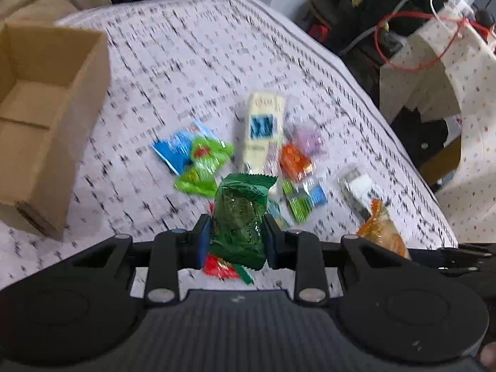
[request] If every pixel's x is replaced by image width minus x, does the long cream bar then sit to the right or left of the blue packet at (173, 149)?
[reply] left
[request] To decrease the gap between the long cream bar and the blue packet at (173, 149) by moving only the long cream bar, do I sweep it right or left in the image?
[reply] left
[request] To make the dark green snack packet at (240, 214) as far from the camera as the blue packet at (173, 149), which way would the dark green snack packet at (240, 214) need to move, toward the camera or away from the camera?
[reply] away from the camera
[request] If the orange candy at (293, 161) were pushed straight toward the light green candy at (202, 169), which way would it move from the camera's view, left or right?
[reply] left
